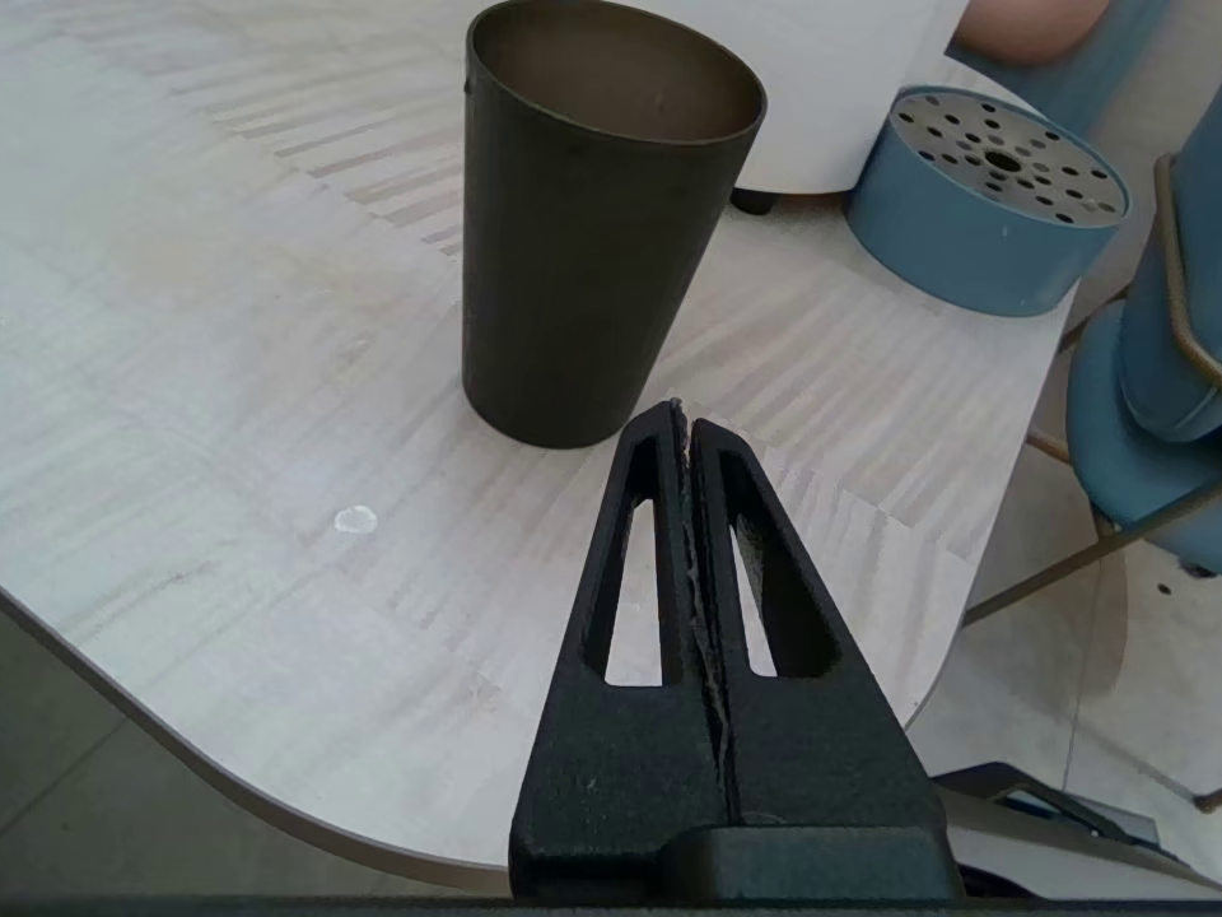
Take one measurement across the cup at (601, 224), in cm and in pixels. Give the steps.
Actual size ≈ 7.1 cm
Opposite edges: (463, 223), (715, 226)
Apparent size = √((715 − 463)² + (226 − 223)²) = 252 px
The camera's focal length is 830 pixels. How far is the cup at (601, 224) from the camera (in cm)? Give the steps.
Distance = focal length × actual size ÷ apparent size = 830 × 7.1 ÷ 252 = 23.4 cm
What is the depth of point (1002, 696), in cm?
113.5
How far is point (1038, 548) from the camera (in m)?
1.346
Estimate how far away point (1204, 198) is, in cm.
85.8
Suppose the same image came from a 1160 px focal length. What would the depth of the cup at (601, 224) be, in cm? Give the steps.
Distance = focal length × actual size ÷ apparent size = 1160 × 7.1 ÷ 252 = 32.7 cm
